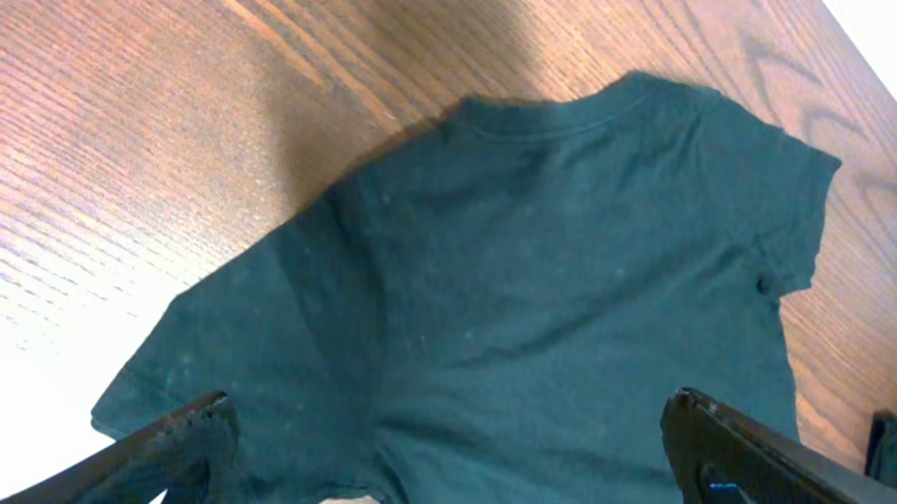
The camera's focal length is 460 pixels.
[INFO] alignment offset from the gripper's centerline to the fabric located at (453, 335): Right 0.1 cm; down 10.3 cm.
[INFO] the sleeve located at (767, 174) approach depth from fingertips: 32.4 cm.
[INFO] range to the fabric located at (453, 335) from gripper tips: 19.7 cm.
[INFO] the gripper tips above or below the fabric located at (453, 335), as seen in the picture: Below.
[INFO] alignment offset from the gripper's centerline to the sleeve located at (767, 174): Right 28.2 cm; down 4.2 cm.
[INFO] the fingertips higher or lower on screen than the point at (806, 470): Higher.
